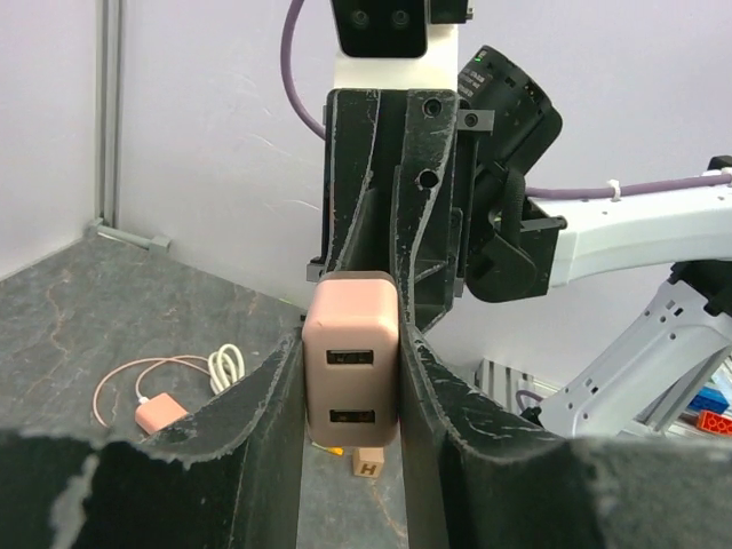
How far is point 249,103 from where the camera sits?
0.763m

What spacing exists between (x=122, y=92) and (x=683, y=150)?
0.842 metres

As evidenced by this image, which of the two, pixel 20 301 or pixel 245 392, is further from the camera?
pixel 20 301

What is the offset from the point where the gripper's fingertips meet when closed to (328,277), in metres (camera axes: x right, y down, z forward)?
(-0.007, -0.018, 0.004)

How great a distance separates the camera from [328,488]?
1.817 ft

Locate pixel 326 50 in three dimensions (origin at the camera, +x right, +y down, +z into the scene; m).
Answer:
(-0.057, -0.320, 0.705)

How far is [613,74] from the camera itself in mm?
639

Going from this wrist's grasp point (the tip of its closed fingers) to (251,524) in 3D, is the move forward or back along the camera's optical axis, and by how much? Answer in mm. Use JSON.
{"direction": "back", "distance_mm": 88}

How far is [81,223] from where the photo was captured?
0.855 meters

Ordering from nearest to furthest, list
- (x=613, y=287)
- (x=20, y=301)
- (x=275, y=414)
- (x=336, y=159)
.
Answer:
(x=275, y=414) → (x=336, y=159) → (x=20, y=301) → (x=613, y=287)

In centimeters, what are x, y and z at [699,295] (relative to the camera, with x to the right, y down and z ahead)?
(28.4, 1.8, 42.1)

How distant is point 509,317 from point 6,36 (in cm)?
80.5

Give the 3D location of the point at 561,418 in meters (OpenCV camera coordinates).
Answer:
(0.189, 0.139, 0.480)

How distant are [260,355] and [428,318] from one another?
53.6 cm

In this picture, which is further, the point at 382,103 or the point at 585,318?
the point at 585,318

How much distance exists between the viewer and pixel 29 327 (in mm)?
633

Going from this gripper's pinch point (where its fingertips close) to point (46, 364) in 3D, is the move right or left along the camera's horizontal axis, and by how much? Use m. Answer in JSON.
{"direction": "left", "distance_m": 0.385}

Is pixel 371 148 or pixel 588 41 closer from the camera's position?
pixel 371 148

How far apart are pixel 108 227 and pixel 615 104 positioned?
833 millimetres

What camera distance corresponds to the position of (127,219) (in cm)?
90.8

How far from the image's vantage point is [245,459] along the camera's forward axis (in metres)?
0.060

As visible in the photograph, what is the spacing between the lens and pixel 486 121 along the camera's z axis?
222mm

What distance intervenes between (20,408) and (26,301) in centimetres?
20.2

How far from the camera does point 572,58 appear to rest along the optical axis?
2.104 feet

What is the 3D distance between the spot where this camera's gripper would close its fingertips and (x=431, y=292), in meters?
0.079

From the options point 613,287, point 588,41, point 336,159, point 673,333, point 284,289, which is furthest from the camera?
point 284,289

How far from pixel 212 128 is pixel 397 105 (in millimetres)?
652
